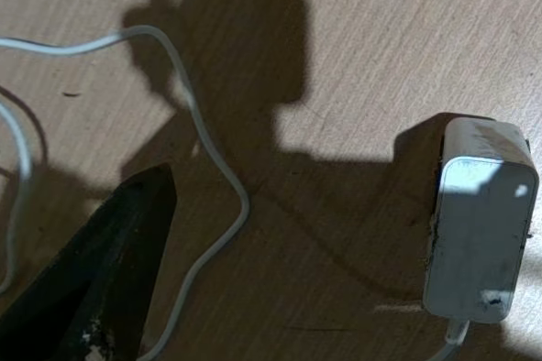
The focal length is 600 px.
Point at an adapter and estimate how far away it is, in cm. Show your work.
Position in the image: (480, 227)
Opposite edges: (431, 225), (526, 239)
Size in the image = √((526 − 431)² + (239 − 225)²) = 96 px
Actual size ≈ 2.8 cm
Distance from the camera = focal length × actual size ÷ size in the image = 600 × 2.8 ÷ 96 = 17.5 cm
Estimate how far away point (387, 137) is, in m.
0.236
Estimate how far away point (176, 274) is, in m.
0.251
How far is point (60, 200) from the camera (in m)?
0.257
